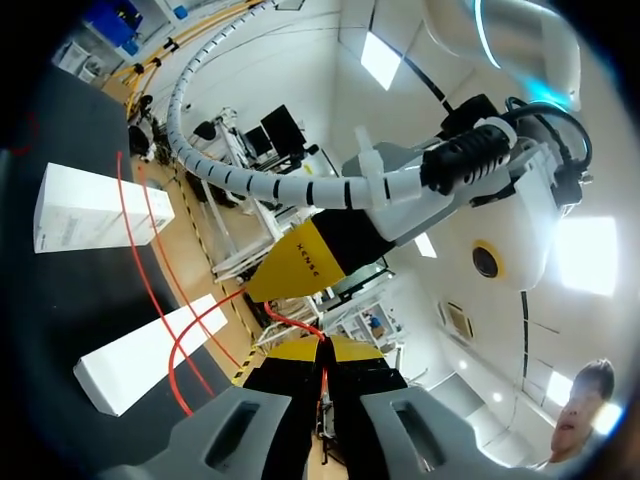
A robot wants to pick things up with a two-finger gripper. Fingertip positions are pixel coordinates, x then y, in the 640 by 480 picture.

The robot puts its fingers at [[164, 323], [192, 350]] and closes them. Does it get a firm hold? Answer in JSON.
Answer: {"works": true}

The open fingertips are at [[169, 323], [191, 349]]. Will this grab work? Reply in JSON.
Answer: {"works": true}

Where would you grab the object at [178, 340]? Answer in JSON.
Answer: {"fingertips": [[170, 331], [186, 346]]}

